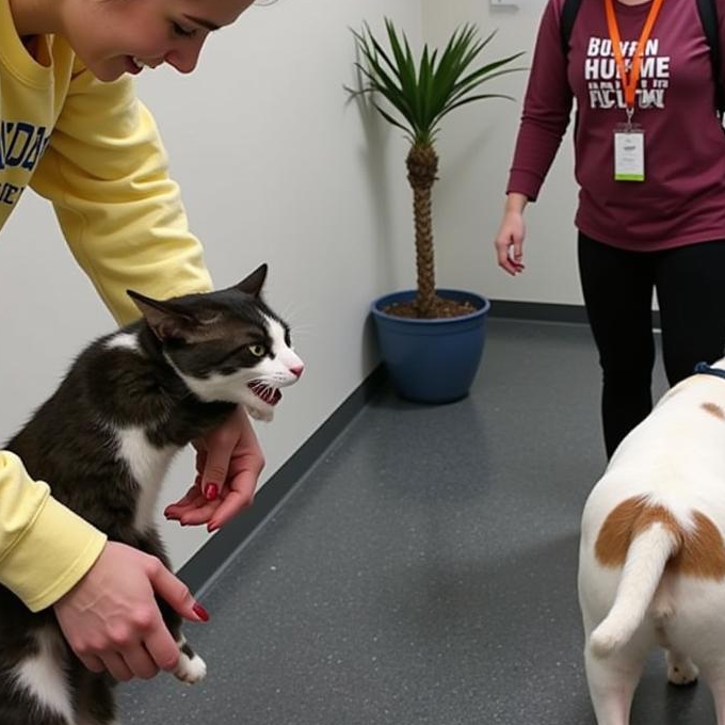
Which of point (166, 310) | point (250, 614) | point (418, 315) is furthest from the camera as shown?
point (418, 315)

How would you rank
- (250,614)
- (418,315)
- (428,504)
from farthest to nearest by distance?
(418,315) > (428,504) > (250,614)

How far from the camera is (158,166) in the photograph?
1.23 metres

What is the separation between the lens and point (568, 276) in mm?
4257

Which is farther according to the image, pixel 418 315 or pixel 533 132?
pixel 418 315

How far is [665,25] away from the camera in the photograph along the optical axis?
226 centimetres

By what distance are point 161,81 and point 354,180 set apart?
1.30 meters

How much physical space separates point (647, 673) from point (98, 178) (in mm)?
1579

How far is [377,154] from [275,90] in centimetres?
93

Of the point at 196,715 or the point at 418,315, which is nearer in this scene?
the point at 196,715

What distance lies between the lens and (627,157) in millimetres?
2333

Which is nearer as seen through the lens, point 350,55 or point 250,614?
point 250,614

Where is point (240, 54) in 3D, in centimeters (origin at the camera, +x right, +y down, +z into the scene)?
(-32, -82, 252)

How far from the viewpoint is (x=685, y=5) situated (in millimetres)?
2252

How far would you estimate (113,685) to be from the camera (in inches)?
48.3

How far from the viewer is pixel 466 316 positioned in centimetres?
344

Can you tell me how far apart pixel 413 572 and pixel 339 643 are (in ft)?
1.15

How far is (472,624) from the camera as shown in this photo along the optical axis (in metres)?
2.29

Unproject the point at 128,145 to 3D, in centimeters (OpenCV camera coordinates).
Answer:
(-29, -27, 117)

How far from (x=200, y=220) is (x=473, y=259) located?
2.20 metres

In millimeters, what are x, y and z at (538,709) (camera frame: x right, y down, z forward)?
(360, 709, 1998)

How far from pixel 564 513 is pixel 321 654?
911 millimetres

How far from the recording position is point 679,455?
1.61m
